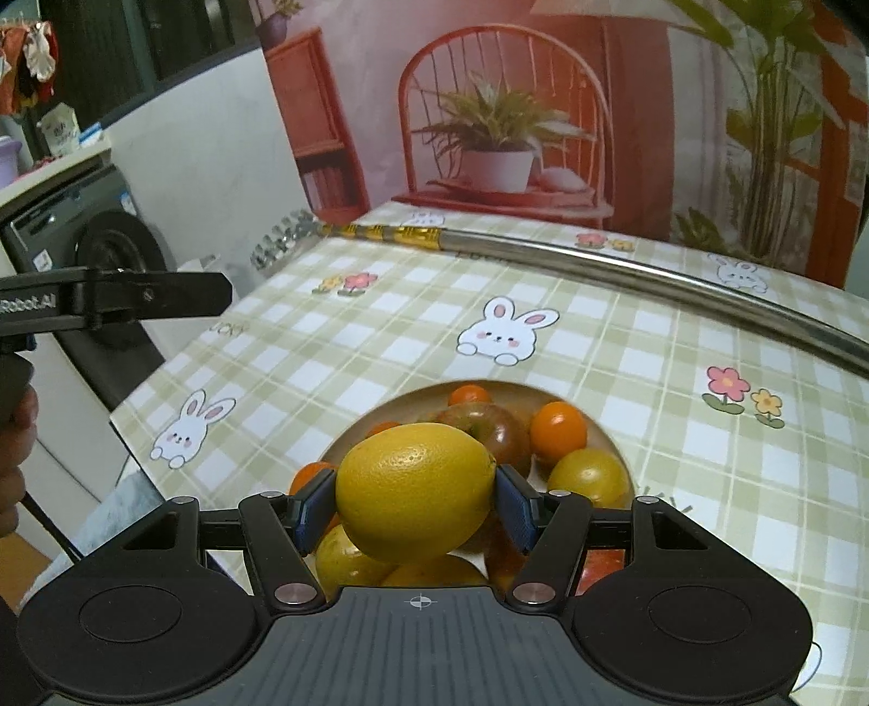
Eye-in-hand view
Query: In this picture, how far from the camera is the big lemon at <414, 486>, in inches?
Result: 4.8 inches.
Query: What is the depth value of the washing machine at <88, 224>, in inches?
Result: 35.5 inches.
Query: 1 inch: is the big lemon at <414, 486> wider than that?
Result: Yes.
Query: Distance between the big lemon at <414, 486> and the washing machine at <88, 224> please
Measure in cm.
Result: 141.1 centimeters.
